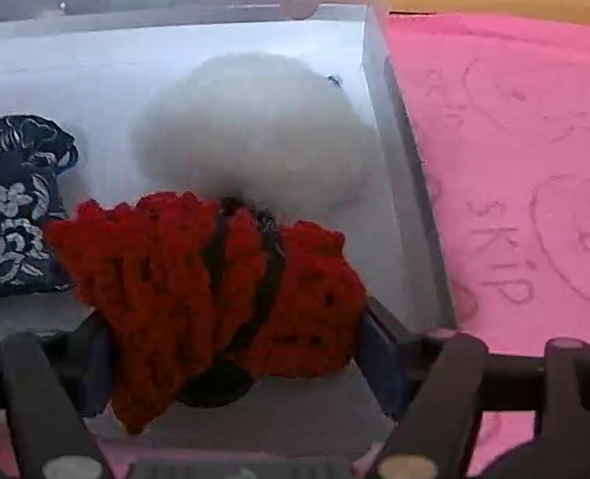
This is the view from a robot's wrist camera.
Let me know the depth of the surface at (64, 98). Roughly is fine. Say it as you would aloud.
Twenty-six centimetres.
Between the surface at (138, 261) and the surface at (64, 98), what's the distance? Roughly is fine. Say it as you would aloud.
Eighteen centimetres.
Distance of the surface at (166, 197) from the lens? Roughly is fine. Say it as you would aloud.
Fourteen centimetres.
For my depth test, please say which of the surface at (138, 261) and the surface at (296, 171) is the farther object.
The surface at (296, 171).
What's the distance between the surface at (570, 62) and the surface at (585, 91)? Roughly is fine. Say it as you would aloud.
Three centimetres.
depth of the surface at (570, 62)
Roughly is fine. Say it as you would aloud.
Thirty-two centimetres.
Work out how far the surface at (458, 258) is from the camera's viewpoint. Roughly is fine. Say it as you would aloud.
Twenty-two centimetres.
